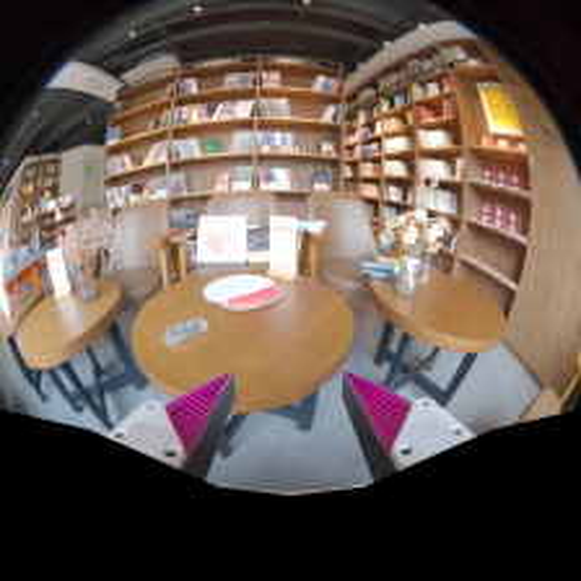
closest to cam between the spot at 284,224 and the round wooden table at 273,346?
the round wooden table at 273,346
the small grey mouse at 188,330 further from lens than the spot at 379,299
no
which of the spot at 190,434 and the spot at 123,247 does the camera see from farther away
the spot at 123,247
